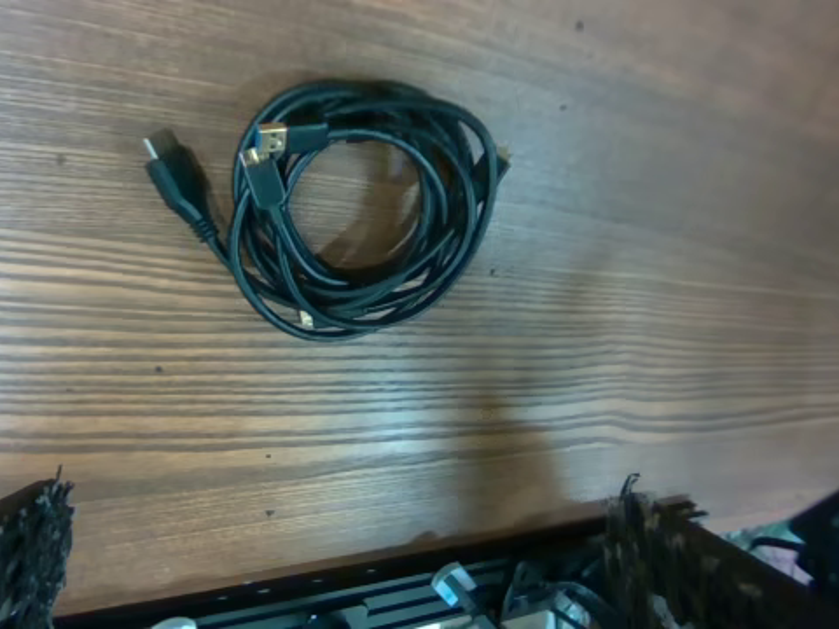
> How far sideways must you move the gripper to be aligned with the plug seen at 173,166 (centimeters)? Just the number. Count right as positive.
-7.5
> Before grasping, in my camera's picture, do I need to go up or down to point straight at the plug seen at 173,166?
up
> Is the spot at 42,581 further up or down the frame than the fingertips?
down
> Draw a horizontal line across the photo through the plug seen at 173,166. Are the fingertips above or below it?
below
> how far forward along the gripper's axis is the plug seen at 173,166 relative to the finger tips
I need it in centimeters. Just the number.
17.7
